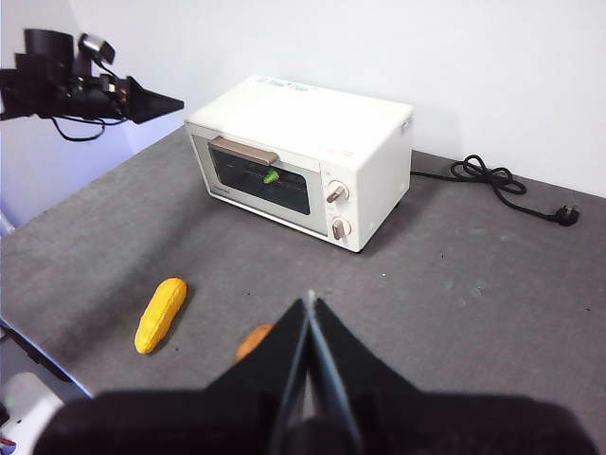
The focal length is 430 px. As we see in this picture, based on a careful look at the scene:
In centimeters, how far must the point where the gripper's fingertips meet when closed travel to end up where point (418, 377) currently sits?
50.9

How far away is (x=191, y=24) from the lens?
110.3 cm

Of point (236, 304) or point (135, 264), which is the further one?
point (135, 264)

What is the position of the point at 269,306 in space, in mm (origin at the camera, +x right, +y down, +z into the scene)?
(-67, 131, 697)

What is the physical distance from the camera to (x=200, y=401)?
5.6 cm

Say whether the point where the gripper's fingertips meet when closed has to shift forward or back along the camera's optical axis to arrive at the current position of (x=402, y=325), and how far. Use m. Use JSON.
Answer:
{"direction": "forward", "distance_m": 0.514}

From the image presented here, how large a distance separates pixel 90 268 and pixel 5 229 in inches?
36.56

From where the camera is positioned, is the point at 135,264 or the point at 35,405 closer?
the point at 35,405

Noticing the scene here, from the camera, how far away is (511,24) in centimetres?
71.3

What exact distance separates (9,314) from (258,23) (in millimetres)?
777

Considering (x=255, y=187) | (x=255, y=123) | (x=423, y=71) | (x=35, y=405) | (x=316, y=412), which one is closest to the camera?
(x=316, y=412)

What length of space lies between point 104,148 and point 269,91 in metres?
1.091

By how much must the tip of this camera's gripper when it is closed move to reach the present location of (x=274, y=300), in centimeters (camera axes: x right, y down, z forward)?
(-6.0, 9.6, 57.2)

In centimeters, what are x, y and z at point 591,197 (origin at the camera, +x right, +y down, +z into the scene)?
(53.2, -5.5, 81.3)

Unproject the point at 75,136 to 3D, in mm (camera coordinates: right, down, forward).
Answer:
(-844, -321, 1541)

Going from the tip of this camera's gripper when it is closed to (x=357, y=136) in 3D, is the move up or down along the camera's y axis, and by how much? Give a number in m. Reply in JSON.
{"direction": "up", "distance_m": 0.167}

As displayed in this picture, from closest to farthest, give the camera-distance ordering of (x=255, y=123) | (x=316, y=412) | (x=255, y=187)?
(x=316, y=412) < (x=255, y=123) < (x=255, y=187)

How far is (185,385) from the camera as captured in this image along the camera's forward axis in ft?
2.001

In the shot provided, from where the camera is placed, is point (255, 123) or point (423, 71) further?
point (423, 71)

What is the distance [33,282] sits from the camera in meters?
0.782

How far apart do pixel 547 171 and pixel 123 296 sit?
2.710ft

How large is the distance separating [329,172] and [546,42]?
42.3 cm

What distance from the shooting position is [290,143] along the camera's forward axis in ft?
2.227

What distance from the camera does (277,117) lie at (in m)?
0.748

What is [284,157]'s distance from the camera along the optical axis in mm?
684

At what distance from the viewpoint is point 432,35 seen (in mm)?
795

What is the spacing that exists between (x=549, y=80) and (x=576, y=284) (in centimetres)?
34.8
